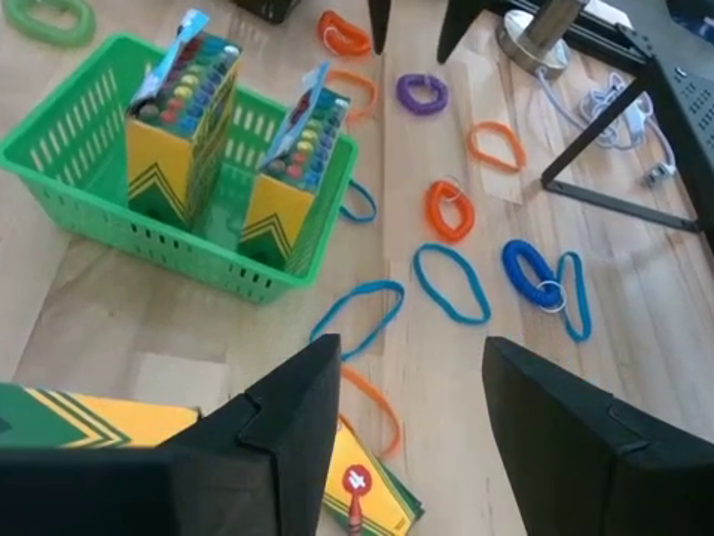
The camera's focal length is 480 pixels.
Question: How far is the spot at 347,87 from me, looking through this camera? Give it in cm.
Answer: 41.3

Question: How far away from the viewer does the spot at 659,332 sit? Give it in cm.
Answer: 40.4

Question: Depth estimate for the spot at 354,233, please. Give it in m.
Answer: 0.338

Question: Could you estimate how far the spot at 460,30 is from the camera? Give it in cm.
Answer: 38.4

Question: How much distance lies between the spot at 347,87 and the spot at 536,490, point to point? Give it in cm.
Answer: 38.8

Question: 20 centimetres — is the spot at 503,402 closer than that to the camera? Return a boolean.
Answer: True

